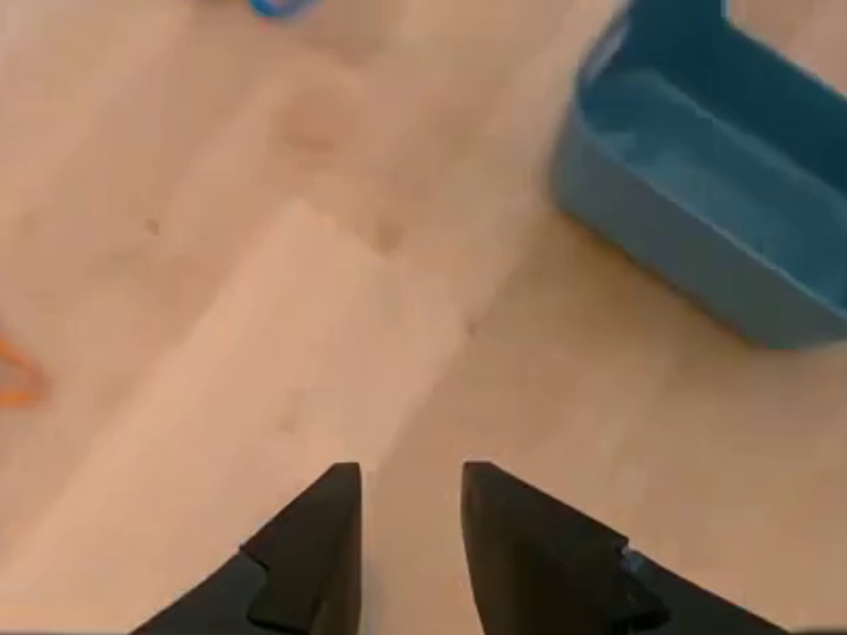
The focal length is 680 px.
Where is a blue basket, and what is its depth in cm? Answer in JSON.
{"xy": [755, 188], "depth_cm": 30.0}
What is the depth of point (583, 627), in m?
0.065
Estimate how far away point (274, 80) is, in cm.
30.4
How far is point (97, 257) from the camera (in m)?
0.283
